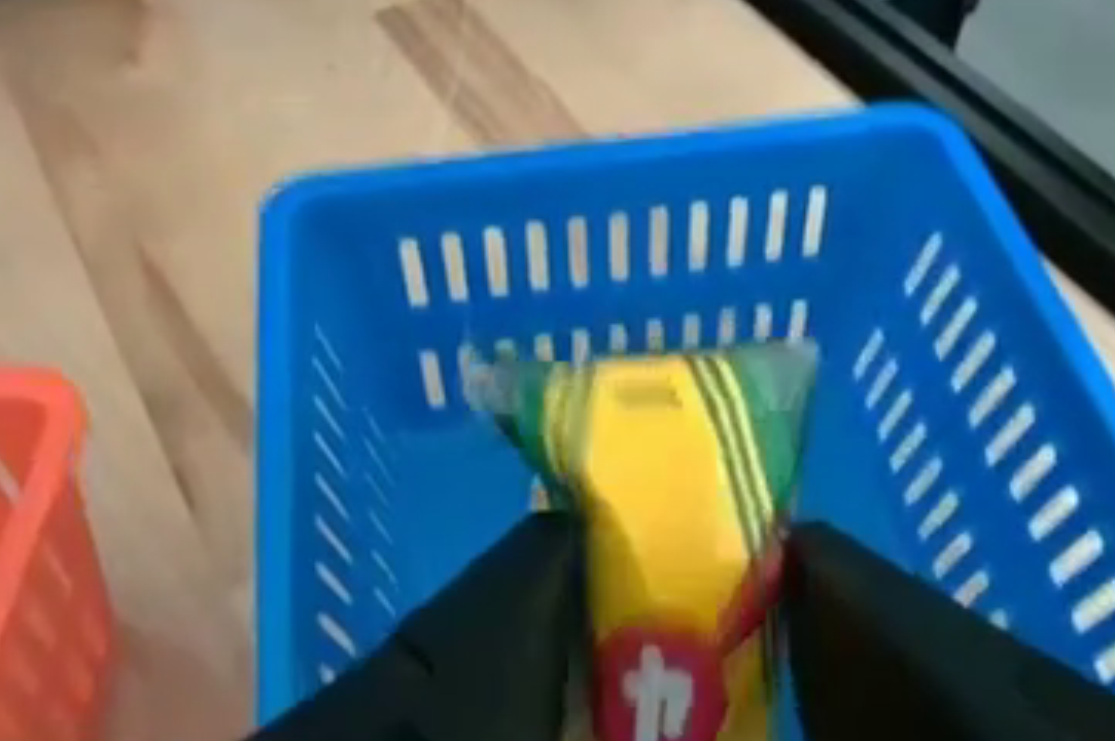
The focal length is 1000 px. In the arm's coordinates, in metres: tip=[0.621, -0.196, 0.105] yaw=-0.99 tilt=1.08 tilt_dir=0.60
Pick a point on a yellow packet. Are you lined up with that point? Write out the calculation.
Yellow packet: at (659, 486)
Going straight down, the gripper lands at: (669, 556)
Offset right in the image ≈ -0.001 m
Offset up in the image ≈ -0.004 m
Image right, in the arm's axes = (cos(yaw), sin(yaw)) = (cos(-0.99), sin(-0.99)) = (0.549, -0.836)
Image up, in the arm's axes = (-sin(yaw), cos(yaw)) = (0.836, 0.549)
Move = offset right × image right + offset up × image up = -0.001 × (0.549, -0.836) + (-0.004) × (0.836, 0.549) = (-0.004, -0.001) m
Target = tip + move = (0.621, -0.196) + (-0.004, -0.001) = (0.617, -0.197) m
Distance to move = √((-0.004)² + (-0.001)²) = 0.004 m
Lined up (within 0.02 m)? 0.004 < 0.02, so yes
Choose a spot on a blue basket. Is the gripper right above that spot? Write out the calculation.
Blue basket: at (1033, 560)
Going straight down, the gripper lands at: (669, 556)
Offset right in the image ≈ 0.054 m
Offset up in the image ≈ 0.017 m
Image right, in the arm's axes = (cos(yaw), sin(yaw)) = (cos(-0.99), sin(-0.99)) = (0.549, -0.836)
Image up, in the arm's axes = (-sin(yaw), cos(yaw)) = (0.836, 0.549)
Move = offset right × image right + offset up × image up = 0.054 × (0.549, -0.836) + 0.017 × (0.836, 0.549) = (0.044, -0.036) m
Target = tip + move = (0.621, -0.196) + (0.044, -0.036) = (0.665, -0.232) m
Distance to move = √(0.044² + (-0.036)²) = 0.057 m
Lined up (within 0.02 m)? 0.057 ≥ 0.02, so no
